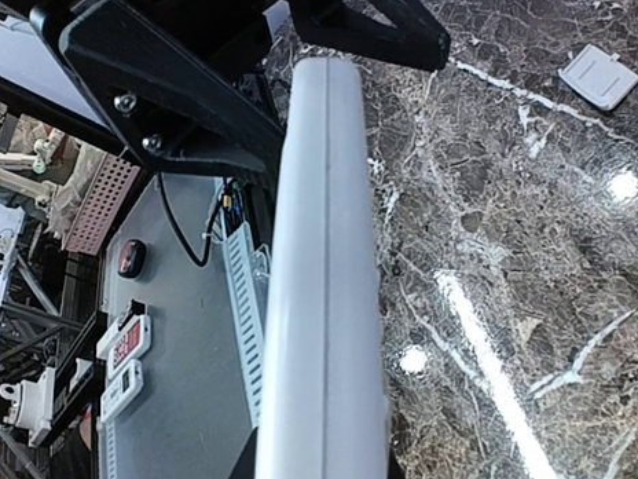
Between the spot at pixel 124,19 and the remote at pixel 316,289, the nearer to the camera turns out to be the remote at pixel 316,289.
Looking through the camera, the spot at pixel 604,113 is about 249 mm away.
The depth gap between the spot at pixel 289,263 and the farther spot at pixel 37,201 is 1121 mm.
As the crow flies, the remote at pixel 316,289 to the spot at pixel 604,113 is 267 mm.
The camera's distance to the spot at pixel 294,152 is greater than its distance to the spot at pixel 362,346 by 23 mm.
